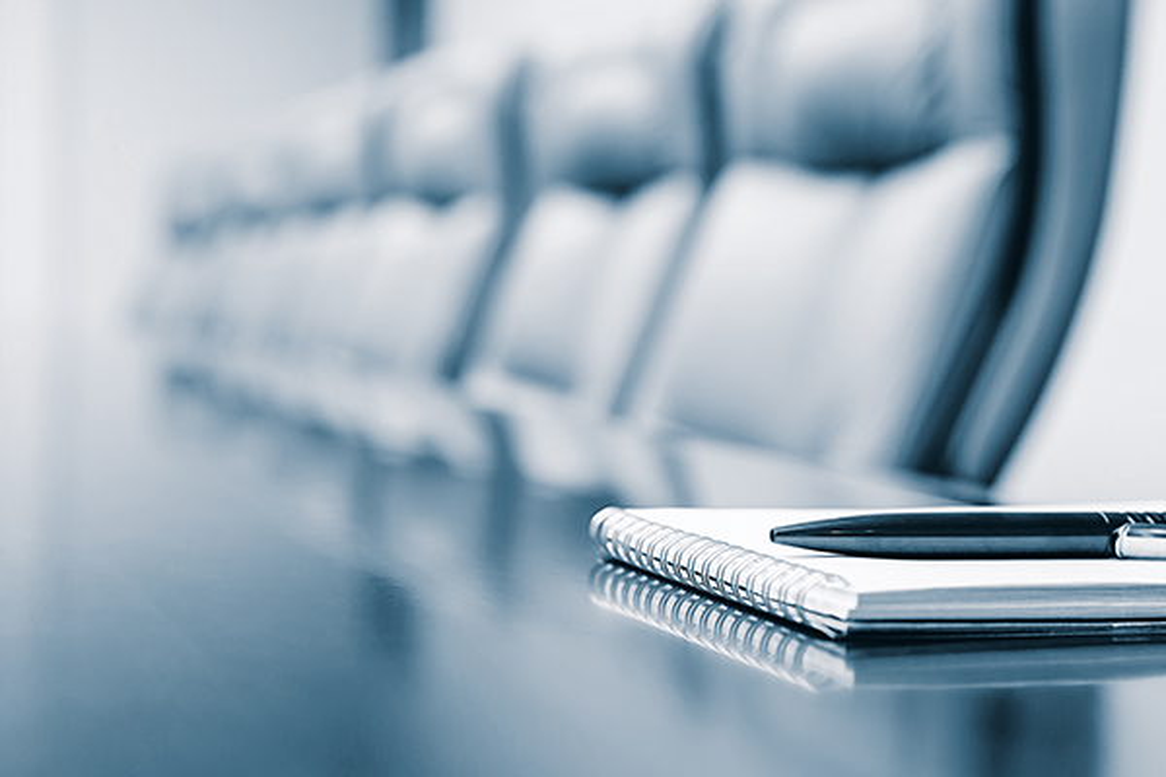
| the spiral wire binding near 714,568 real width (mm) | 10 |
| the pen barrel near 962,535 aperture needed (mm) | 9 |
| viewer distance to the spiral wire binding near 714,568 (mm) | 358 |
